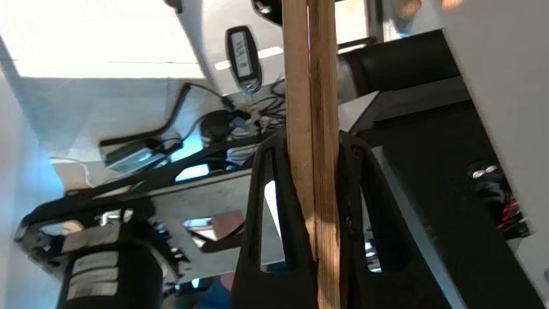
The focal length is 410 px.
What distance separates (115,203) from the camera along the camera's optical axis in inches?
13.27

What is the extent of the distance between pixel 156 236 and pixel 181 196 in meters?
0.057

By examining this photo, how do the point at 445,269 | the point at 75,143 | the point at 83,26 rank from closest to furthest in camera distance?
1. the point at 445,269
2. the point at 83,26
3. the point at 75,143

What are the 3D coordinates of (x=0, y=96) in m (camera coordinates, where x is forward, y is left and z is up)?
(0.965, 0.647, 0.137)

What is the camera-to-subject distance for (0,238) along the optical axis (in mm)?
824

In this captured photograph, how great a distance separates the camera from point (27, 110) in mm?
1147

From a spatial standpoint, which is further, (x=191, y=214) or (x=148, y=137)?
(x=148, y=137)

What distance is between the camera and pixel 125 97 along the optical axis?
1160 millimetres

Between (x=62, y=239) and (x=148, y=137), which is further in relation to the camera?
(x=148, y=137)

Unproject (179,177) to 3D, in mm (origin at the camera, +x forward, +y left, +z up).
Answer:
(332, 78, -19)

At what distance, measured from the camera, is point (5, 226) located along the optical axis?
86.8 cm

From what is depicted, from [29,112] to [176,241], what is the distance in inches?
39.67

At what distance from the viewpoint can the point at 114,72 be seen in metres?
1.073

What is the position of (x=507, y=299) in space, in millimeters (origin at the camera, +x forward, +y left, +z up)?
(219, -129, -81)

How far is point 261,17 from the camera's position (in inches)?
25.73

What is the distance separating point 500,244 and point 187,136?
1.224 m

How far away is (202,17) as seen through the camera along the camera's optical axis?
0.639 meters

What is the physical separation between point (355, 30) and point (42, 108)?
3.001 feet

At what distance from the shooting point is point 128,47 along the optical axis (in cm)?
101.1

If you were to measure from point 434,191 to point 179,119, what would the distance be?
3.618ft

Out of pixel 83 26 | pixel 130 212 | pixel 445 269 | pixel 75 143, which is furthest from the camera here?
pixel 75 143

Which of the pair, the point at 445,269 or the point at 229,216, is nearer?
the point at 445,269
